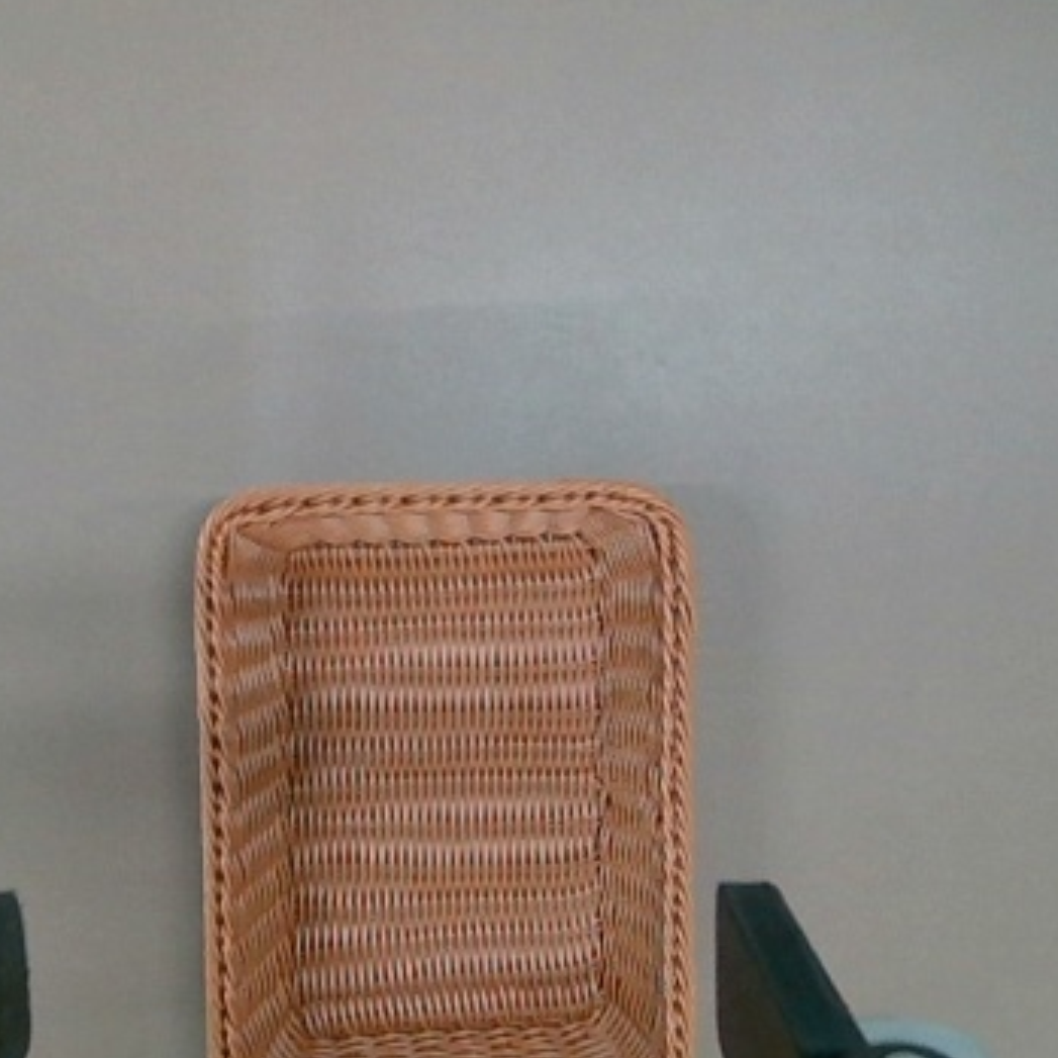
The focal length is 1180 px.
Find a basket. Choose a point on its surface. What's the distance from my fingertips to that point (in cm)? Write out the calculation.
Where the fingertips would meet: at (372, 908), depth: about 16.4 cm
Basket: at (447, 671), depth: about 63.9 cm
Ahead = object depth - fingertip depth = 63.9 - 16.4 = 47.5 cm
Right of the fingertips: about 0.9 cm
Down from the fingertips: about 4.4 cm
Straight-line distance = sqrt(ahead^2 + right^2 + down^2) = sqrt(47.5^2 + 0.9^2 + 4.4^2) = 47.7 cm
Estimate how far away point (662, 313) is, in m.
0.631
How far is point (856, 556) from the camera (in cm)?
63.7
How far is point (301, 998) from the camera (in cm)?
64.7
